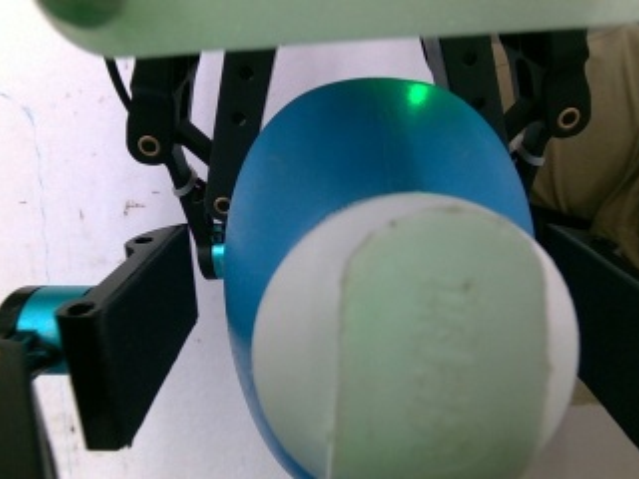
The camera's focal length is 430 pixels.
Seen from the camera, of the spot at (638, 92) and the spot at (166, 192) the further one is the spot at (638, 92).
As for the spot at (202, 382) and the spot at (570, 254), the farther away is the spot at (202, 382).
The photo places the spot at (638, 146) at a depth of 0.393 metres.
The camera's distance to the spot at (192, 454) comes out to 0.289 metres.
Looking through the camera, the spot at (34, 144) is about 0.282 metres away.
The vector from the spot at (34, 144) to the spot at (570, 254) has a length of 0.312 metres.
